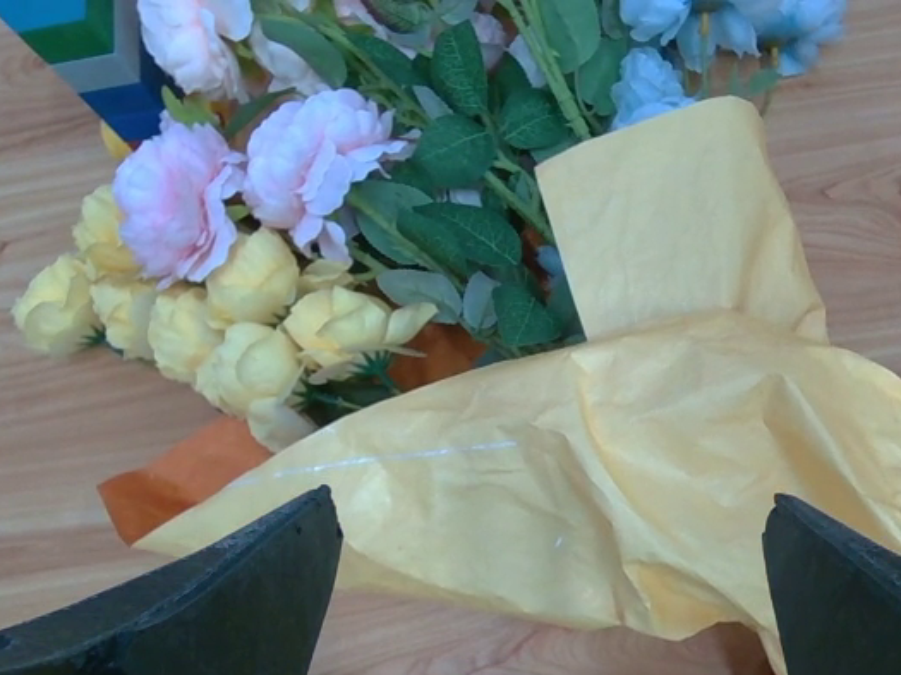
(1) Measure the sideways offset of the orange-yellow paper at (556,485) from the jaws.
Solution: The side-to-side move that centers the gripper on the orange-yellow paper at (556,485) is 0.1 centimeters right.
(2) What's the range from the camera to the orange-yellow paper at (556,485)?
Solution: The orange-yellow paper at (556,485) appears at a camera distance of 25.1 centimeters.
